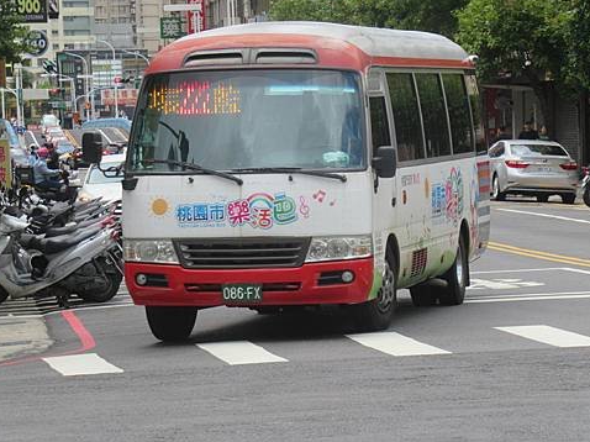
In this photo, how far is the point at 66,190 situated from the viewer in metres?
34.9

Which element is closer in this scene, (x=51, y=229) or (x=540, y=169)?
(x=51, y=229)

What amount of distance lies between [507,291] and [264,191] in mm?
6333

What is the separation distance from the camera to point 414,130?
705 inches

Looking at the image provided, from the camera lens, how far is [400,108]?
1746 centimetres

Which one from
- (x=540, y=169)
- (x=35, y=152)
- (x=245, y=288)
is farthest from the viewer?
(x=35, y=152)

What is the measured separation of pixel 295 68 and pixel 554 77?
41.6 metres

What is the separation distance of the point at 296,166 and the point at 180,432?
5.56 m

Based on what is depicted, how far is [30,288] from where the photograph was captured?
21.8 meters

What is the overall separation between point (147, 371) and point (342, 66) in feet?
11.5

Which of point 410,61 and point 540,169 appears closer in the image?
point 410,61

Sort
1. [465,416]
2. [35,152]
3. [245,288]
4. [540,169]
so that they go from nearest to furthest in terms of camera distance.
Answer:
[465,416]
[245,288]
[540,169]
[35,152]

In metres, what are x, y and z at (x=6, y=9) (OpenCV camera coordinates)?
(-6.12, -4.50, 40.26)

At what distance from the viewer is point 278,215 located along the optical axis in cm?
1574

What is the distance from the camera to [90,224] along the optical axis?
2258cm

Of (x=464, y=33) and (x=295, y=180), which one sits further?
(x=464, y=33)

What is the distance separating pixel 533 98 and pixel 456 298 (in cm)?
5178

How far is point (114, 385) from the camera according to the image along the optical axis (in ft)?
43.8

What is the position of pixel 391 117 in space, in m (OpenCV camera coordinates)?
(0.87, -0.93, 17.02)

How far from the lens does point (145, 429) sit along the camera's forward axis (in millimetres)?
10853

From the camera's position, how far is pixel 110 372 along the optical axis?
14.4m

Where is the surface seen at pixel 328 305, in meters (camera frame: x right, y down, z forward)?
(0.31, 0.78, 17.54)

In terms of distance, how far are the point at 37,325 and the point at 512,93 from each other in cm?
5392
